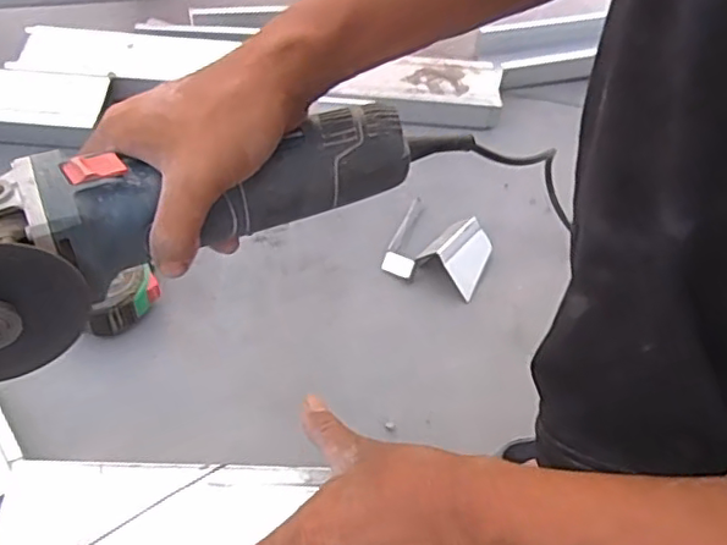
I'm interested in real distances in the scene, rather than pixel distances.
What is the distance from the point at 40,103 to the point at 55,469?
394mm

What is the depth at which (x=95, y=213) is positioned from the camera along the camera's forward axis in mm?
336

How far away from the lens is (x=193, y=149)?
1.087 feet

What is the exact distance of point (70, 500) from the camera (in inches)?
16.61

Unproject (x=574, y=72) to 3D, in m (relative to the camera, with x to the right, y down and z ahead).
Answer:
(0.241, -0.229, 0.816)

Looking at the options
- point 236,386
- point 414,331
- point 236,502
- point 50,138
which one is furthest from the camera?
point 50,138

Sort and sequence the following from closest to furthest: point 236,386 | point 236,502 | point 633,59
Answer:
1. point 633,59
2. point 236,502
3. point 236,386

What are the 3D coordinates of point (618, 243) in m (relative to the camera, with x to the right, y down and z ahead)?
(0.100, -0.011, 0.280)

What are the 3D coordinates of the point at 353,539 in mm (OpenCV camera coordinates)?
(-5, 135, 353)

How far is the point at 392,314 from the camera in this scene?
1.925 ft

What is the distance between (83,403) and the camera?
1.552 feet

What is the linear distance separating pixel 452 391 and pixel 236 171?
277 mm

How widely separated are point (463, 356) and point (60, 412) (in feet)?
0.99

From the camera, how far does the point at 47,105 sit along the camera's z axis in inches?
26.24

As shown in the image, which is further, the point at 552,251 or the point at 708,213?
the point at 552,251

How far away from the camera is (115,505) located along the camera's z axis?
16.66 inches

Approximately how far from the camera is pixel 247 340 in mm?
553

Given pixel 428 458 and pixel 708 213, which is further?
pixel 428 458

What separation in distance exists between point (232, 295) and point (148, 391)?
11.8 centimetres

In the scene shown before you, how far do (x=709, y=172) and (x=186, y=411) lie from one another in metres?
0.38

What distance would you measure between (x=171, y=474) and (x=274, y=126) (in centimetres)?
23.6

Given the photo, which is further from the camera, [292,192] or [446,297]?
[446,297]

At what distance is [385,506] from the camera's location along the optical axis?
0.35 metres
